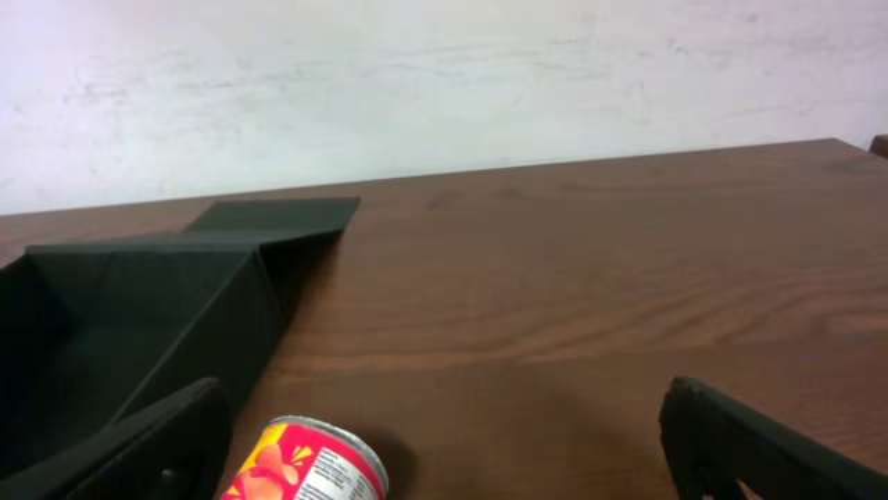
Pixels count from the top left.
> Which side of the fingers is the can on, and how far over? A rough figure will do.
left 55 mm
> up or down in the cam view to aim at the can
down
